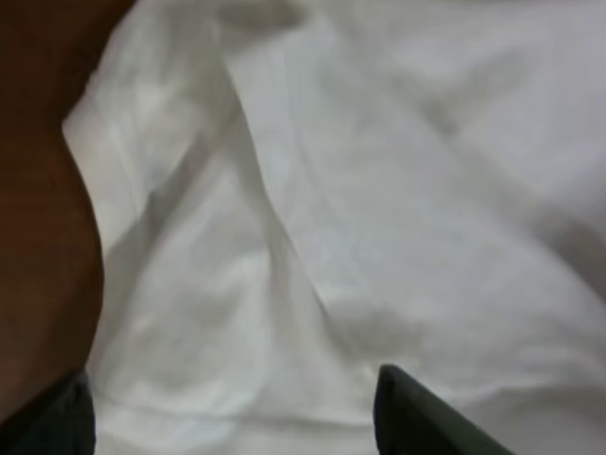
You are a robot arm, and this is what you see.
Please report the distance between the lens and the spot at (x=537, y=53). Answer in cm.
Roughly 22.2 centimeters from the viewpoint.
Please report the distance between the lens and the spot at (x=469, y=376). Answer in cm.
Roughly 22.3 centimeters from the viewpoint.
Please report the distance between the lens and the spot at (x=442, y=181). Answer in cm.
Roughly 21.7 centimeters from the viewpoint.
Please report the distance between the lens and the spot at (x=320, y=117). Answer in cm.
Roughly 20.4 centimeters from the viewpoint.
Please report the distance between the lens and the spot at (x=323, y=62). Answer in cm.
Roughly 20.3 centimeters from the viewpoint.
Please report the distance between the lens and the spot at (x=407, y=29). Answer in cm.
Roughly 20.9 centimeters from the viewpoint.
